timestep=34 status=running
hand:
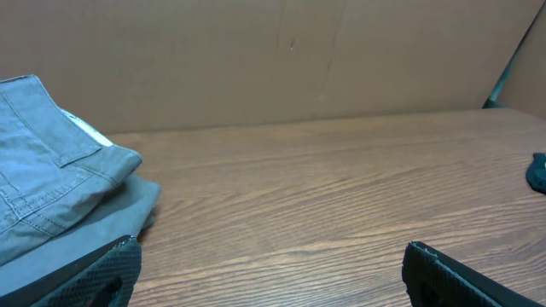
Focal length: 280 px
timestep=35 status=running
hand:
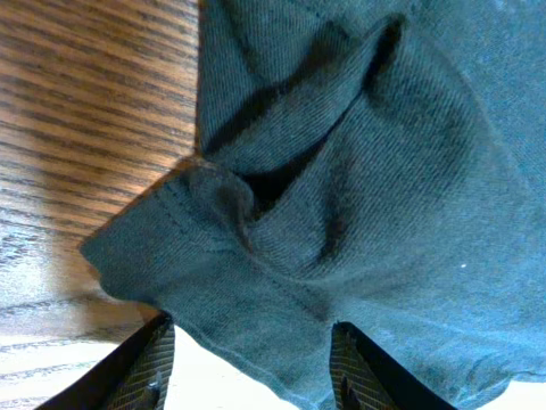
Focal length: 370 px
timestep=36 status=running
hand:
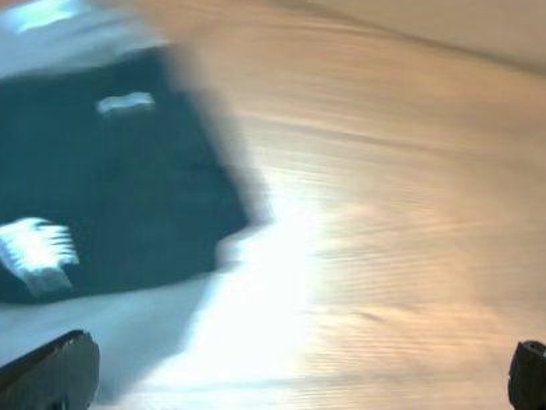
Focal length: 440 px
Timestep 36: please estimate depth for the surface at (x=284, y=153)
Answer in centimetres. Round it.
51 centimetres
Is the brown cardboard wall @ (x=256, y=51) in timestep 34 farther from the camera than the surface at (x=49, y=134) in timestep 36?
yes
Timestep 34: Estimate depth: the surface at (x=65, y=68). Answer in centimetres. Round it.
47 centimetres
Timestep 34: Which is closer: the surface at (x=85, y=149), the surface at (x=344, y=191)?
the surface at (x=85, y=149)
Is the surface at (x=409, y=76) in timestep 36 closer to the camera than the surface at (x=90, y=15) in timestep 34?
no
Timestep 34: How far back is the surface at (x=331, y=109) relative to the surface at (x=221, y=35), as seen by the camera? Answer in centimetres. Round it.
18 centimetres
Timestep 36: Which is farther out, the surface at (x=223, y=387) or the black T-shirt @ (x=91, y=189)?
the surface at (x=223, y=387)
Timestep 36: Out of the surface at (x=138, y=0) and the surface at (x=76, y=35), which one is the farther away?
the surface at (x=138, y=0)
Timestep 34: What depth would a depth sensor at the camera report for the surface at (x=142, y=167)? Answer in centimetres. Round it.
46 centimetres
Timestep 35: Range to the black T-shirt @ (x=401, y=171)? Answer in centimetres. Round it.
8 centimetres
